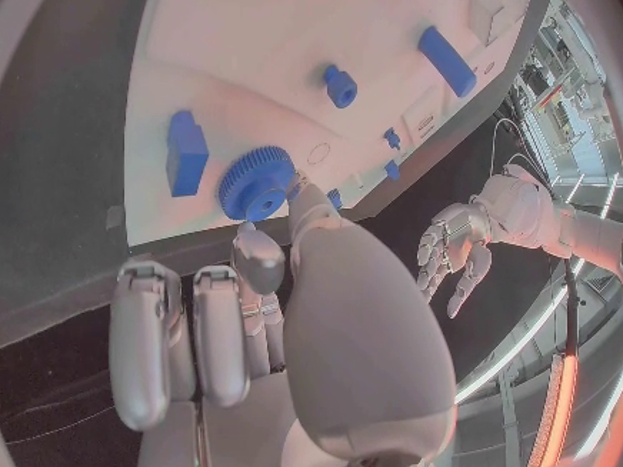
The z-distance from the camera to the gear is 14 cm.
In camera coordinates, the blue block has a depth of 6 cm.
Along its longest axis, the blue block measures 3 cm.
